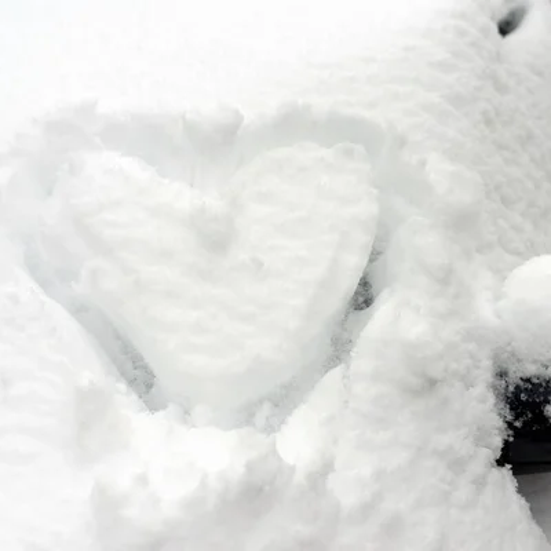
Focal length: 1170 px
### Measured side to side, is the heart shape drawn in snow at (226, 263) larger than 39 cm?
No

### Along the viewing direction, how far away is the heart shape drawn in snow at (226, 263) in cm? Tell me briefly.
Approximately 112.1 cm.

